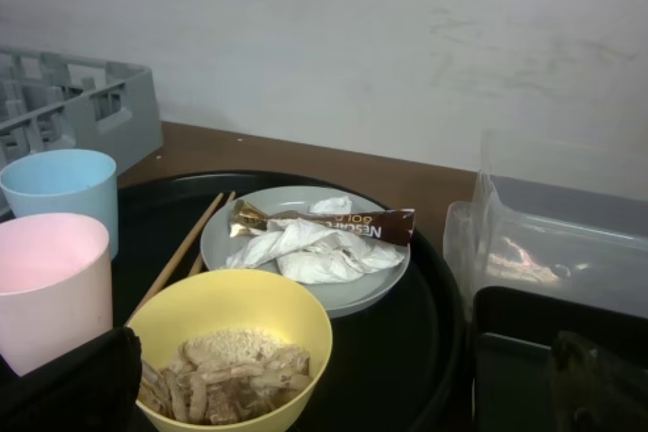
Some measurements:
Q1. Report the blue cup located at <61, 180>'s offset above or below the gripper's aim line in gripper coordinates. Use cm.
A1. 6.4 centimeters down

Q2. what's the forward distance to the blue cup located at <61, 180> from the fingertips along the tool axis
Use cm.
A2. about 25.0 centimeters

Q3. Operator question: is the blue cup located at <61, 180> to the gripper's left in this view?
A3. yes

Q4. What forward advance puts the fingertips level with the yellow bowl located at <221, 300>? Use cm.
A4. about 15.6 centimeters

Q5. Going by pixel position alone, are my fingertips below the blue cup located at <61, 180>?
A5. yes

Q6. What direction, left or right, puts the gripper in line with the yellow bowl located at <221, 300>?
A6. left

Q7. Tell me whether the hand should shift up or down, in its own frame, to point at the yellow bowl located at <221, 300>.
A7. down

